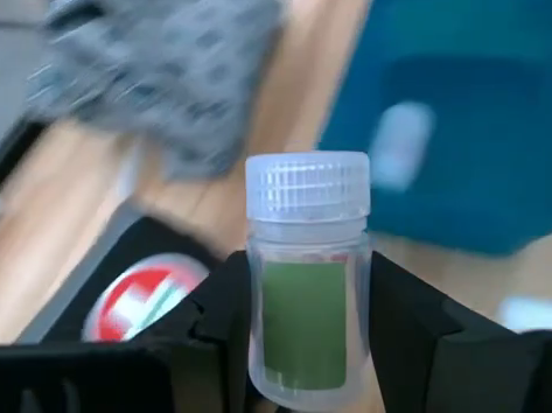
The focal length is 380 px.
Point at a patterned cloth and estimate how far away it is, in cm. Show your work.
Position in the image: (156, 55)
Opposite edges: (44, 31), (253, 95)
Apparent size = √((253 - 44)² + (95 - 31)²) = 219 px
True size ≈ 16.4 cm
Depth = focal length · true size / apparent size = 380 · 16.4 / 219 = 28.5 cm
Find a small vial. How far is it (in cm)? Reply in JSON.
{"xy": [307, 187], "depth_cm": 8.4}
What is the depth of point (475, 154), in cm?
25.2
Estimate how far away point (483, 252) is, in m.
0.213
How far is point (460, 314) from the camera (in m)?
0.068
